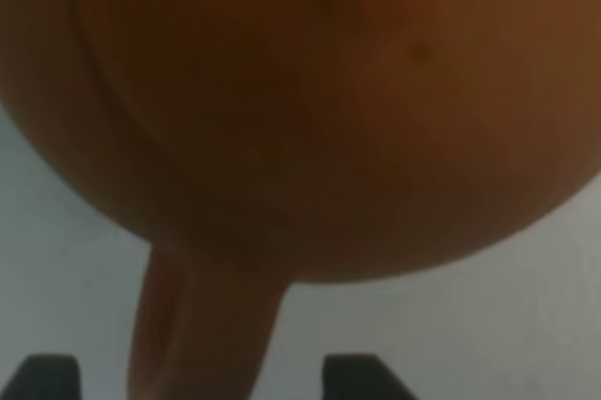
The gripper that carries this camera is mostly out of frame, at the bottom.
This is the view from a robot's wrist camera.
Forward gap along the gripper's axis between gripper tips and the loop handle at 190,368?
Approx. 0.6 cm.
